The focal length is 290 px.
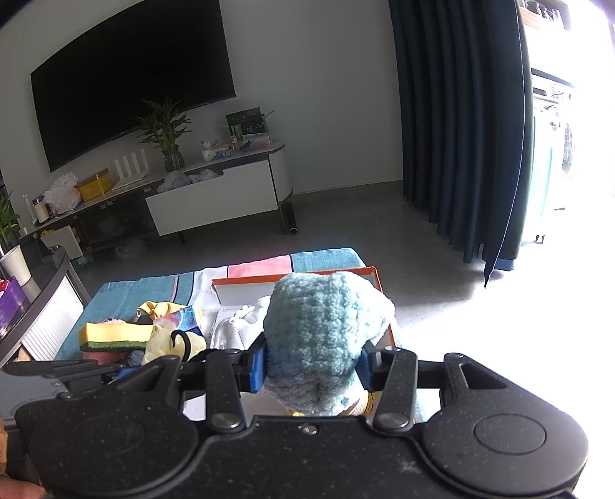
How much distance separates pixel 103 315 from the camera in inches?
17.09

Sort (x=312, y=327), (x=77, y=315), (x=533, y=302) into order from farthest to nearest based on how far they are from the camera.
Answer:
(x=533, y=302)
(x=77, y=315)
(x=312, y=327)

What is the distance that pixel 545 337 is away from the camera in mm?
647

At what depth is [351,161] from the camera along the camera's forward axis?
152.4 centimetres

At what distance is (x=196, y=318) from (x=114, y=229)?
1360 mm

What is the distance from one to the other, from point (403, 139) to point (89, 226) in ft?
5.812

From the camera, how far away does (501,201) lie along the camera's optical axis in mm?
728

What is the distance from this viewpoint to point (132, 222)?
4.274 feet

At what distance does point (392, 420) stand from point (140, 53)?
67.22 inches

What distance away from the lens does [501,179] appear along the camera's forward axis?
70.3cm

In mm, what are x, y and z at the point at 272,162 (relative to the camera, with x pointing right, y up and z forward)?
(-158, 453, 1151)

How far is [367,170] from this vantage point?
155.7cm

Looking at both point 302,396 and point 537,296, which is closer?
point 302,396

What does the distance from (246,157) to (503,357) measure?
120.1cm

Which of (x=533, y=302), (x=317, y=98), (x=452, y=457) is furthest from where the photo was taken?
(x=317, y=98)

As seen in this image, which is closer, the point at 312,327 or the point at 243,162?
the point at 312,327

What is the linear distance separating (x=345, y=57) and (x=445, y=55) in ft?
2.076

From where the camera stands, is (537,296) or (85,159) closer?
(537,296)

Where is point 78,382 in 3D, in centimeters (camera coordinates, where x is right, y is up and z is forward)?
(-15.4, -7.5, 13.2)

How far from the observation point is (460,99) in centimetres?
75.2

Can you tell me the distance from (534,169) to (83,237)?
2.136m

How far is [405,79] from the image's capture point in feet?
3.621

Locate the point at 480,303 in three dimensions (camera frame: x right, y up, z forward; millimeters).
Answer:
(554, -108, 813)
